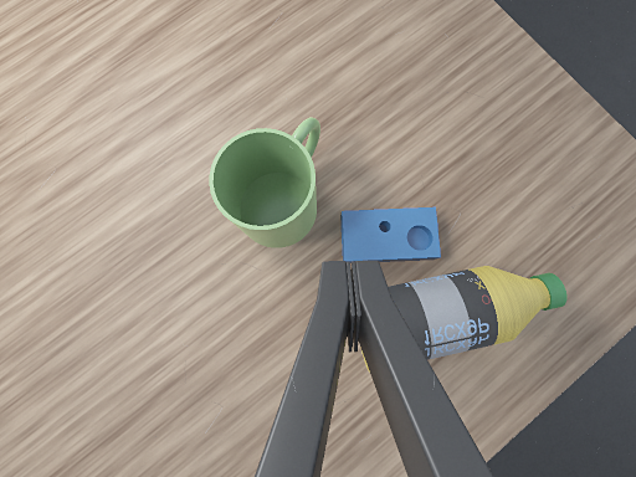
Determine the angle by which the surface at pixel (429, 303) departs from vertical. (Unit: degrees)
65 degrees
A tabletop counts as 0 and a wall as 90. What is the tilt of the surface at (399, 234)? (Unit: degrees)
0 degrees
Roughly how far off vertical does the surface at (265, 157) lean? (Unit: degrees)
0 degrees
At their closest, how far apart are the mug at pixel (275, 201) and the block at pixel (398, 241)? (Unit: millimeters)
24 mm
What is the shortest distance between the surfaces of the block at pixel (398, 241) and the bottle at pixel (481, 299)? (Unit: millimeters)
17 mm
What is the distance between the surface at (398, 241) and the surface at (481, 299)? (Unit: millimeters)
86 mm
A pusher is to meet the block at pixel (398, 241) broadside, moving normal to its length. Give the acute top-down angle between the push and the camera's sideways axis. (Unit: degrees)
90 degrees
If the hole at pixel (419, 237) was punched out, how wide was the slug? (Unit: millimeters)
24 mm
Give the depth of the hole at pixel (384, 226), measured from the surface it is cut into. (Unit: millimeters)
18 mm
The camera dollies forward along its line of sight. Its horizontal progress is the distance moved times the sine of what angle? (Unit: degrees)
10 degrees
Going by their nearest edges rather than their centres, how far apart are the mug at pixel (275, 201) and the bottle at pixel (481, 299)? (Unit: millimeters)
70 mm
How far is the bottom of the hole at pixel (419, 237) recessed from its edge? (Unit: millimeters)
11 mm
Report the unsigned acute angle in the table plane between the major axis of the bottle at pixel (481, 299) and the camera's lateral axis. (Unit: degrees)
12 degrees
